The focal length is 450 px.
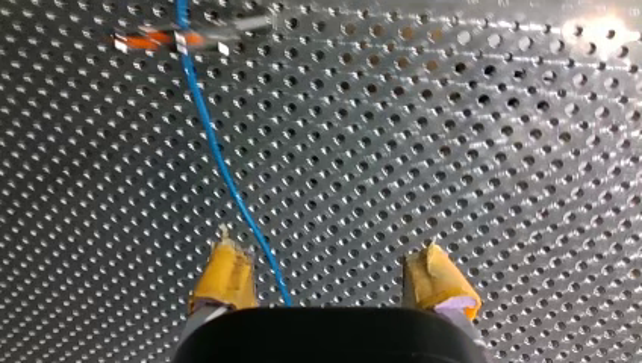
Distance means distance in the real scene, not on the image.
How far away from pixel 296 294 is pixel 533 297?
20.5 cm

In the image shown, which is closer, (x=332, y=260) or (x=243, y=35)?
(x=243, y=35)

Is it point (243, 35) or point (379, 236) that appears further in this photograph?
point (379, 236)

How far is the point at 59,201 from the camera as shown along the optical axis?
16.70 inches

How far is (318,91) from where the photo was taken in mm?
342

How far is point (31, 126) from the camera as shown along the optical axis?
396 mm

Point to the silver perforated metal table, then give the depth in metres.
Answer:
(470, 152), 0.346 metres

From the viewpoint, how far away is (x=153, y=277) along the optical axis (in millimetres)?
442

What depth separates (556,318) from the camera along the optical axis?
0.387 metres

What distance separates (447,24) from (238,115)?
168 millimetres

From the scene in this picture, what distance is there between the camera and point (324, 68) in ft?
1.099

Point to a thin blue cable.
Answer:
(220,167)

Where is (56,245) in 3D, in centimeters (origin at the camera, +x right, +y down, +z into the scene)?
(-25.9, 5.0, 44.7)

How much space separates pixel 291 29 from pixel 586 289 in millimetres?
310

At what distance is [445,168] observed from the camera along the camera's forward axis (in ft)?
1.150

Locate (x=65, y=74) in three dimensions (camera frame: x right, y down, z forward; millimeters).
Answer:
(-208, -97, 371)

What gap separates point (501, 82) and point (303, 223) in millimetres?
189

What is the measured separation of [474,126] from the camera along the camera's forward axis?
33.8 cm

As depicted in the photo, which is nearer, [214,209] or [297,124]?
[297,124]
